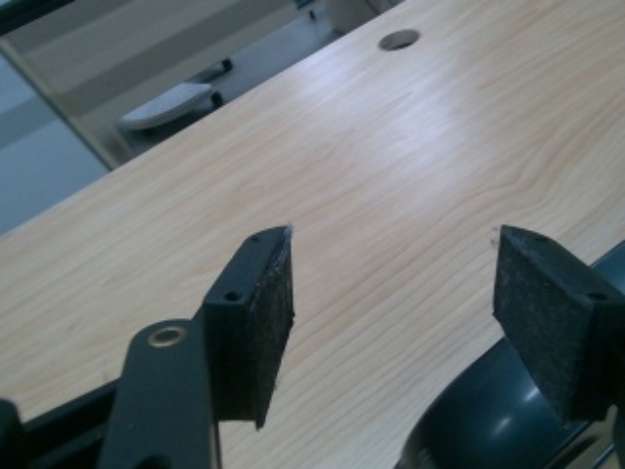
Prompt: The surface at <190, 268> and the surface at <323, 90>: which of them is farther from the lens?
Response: The surface at <323, 90>.

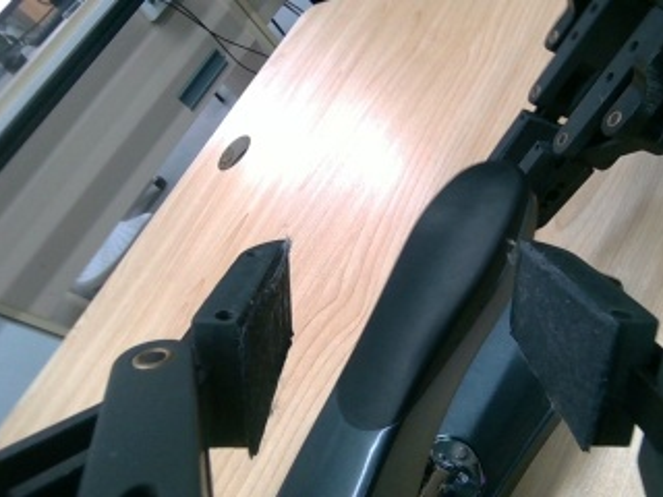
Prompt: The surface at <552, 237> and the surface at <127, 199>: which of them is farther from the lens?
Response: The surface at <127, 199>.

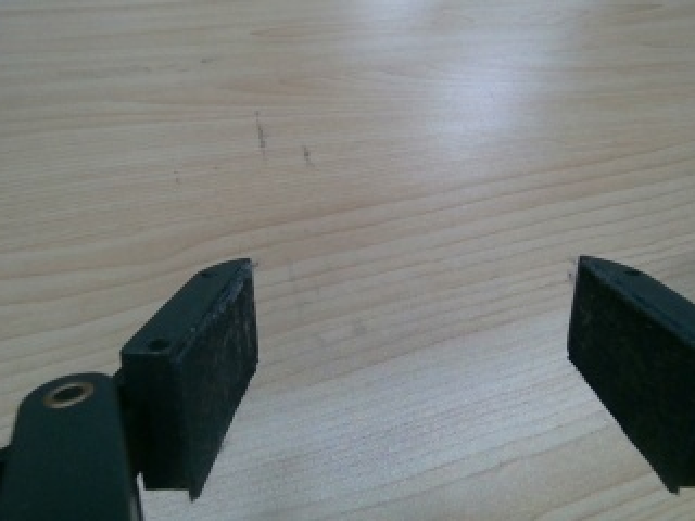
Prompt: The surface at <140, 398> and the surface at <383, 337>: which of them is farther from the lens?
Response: The surface at <383, 337>.

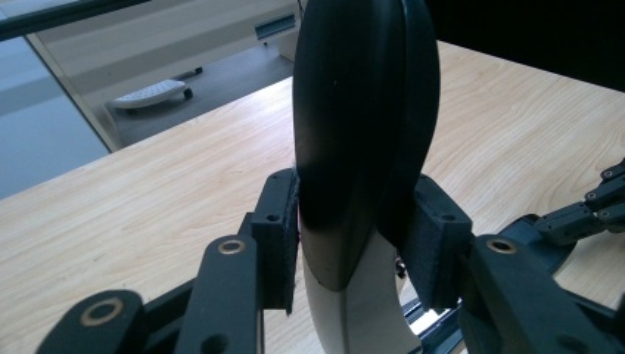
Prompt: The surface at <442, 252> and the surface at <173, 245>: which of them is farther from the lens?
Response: The surface at <173, 245>.

